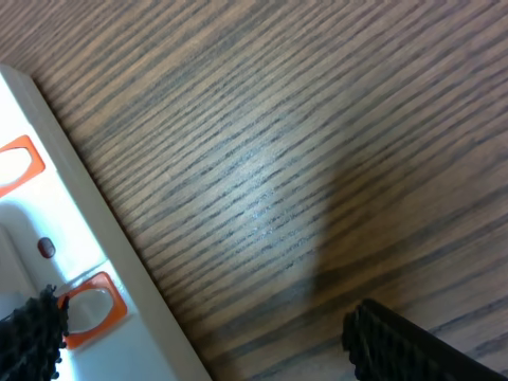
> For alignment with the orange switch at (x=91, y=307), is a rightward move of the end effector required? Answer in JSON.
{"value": false}
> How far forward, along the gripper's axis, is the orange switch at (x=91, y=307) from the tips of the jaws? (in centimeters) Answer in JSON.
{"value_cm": 1.0}
